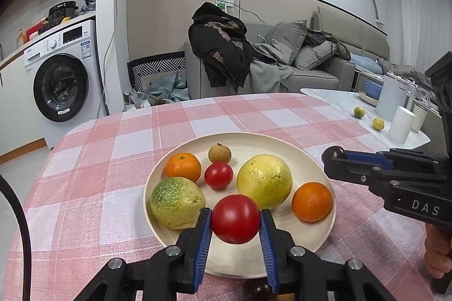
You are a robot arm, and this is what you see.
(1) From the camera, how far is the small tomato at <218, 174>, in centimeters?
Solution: About 20.4 cm from the camera.
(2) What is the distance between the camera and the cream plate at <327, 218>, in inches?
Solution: I'd say 6.5 in.
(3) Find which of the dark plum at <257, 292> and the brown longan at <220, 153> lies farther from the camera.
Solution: The brown longan is deeper.
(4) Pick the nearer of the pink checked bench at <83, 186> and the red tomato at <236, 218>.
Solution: The red tomato sits closer.
